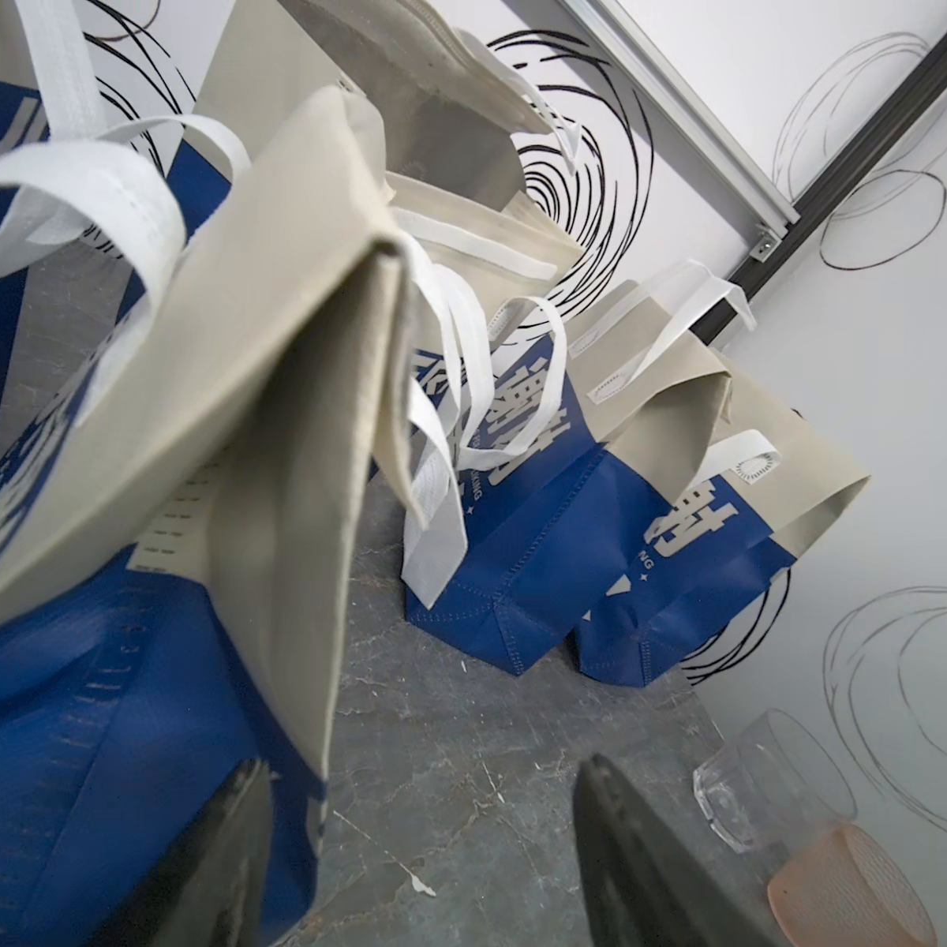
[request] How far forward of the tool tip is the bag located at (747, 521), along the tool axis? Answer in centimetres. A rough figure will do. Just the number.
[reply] 30
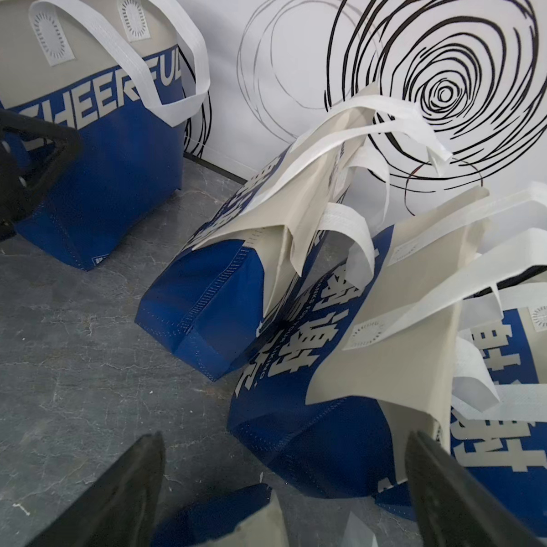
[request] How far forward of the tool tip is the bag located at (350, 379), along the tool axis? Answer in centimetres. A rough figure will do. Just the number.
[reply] 6
